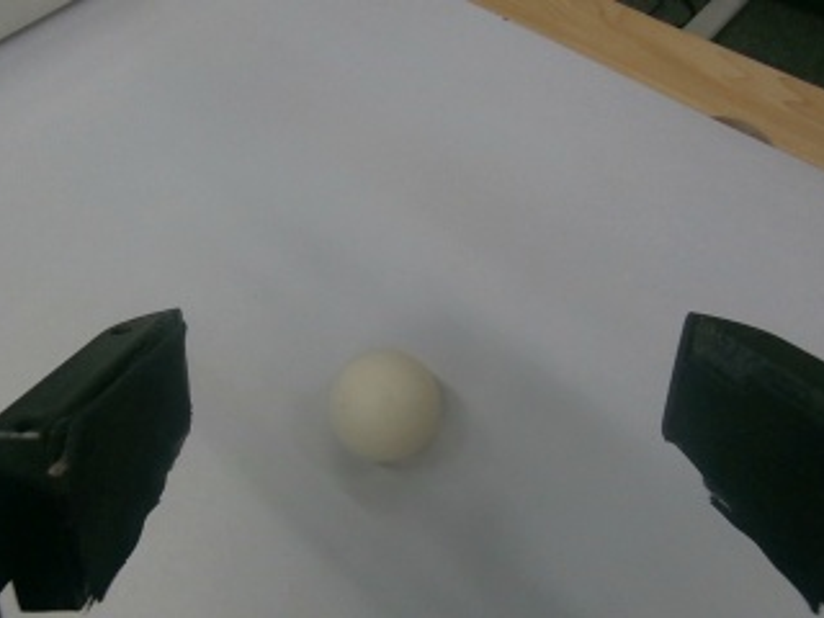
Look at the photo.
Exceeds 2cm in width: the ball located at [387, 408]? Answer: yes
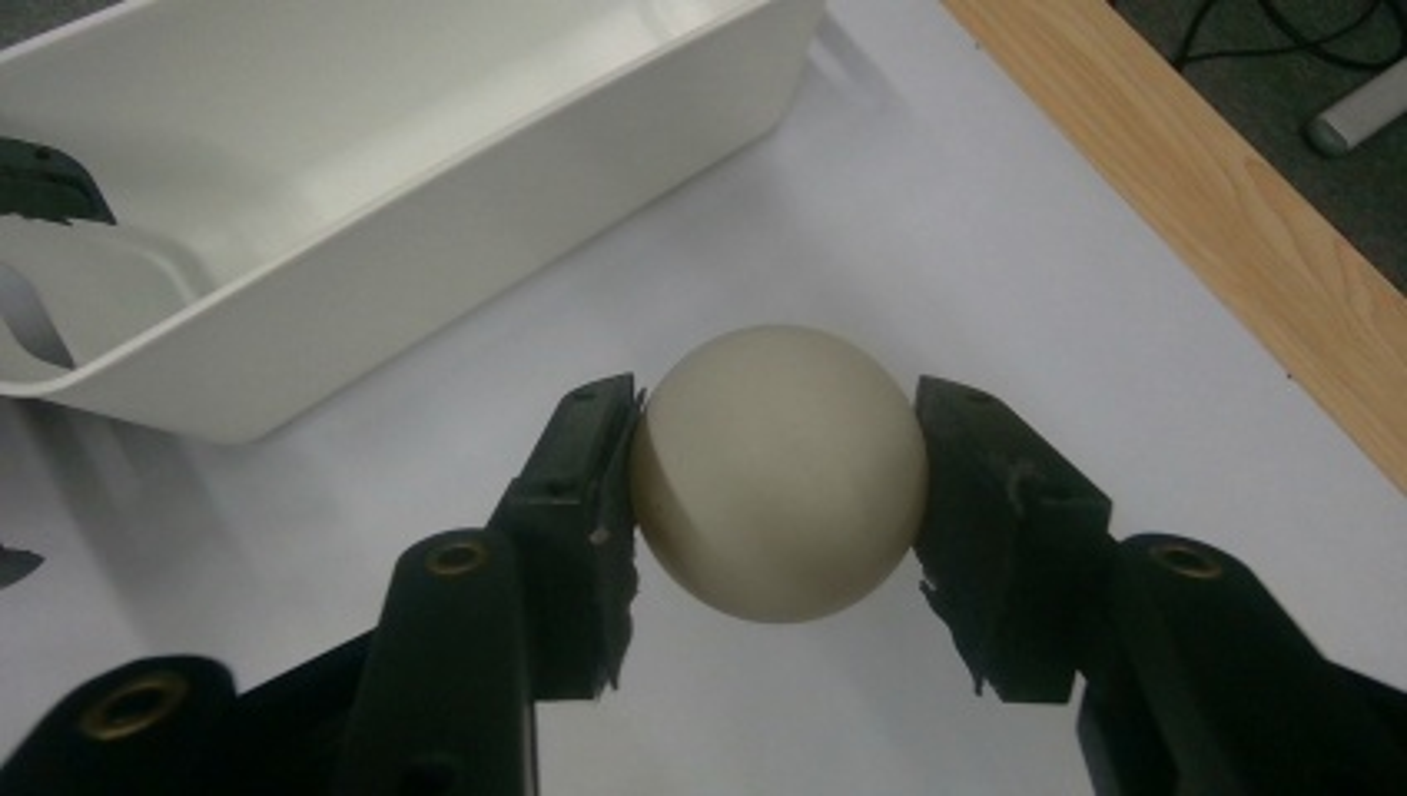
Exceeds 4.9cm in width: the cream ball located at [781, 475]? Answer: no
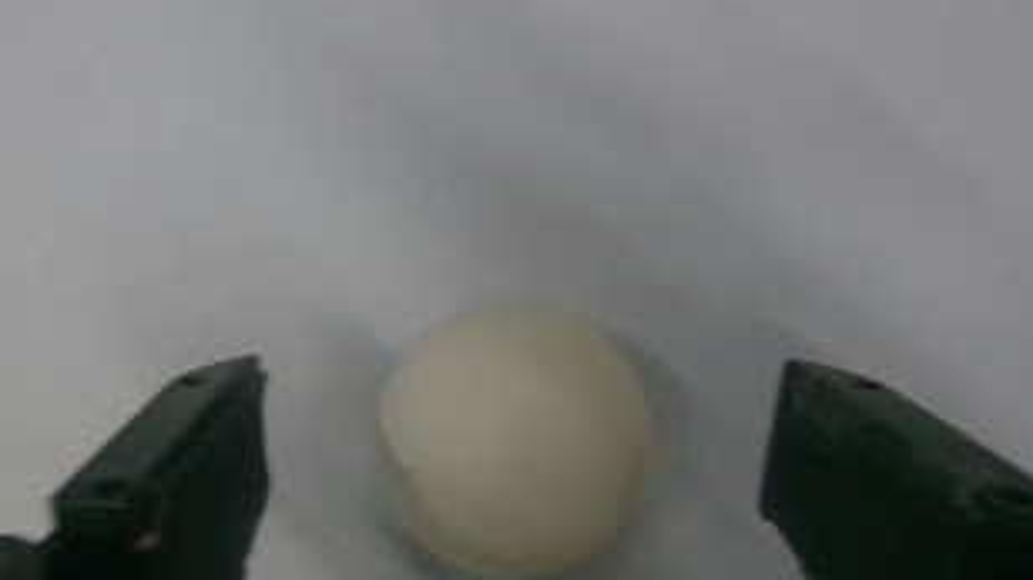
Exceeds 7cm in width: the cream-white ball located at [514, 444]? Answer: no
